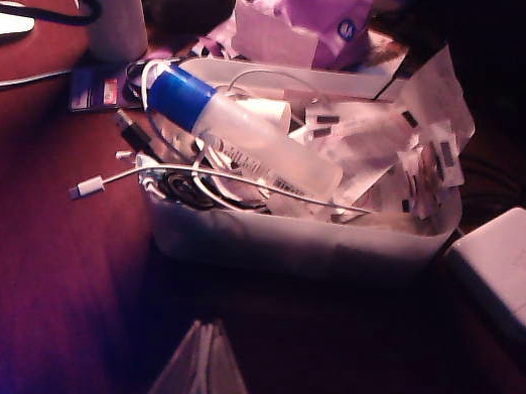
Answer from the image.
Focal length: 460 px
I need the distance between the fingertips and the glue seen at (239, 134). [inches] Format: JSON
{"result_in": 9.2}

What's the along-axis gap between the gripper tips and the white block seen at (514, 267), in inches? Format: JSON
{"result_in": 7.5}

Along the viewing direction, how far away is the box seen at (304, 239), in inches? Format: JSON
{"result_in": 12.3}

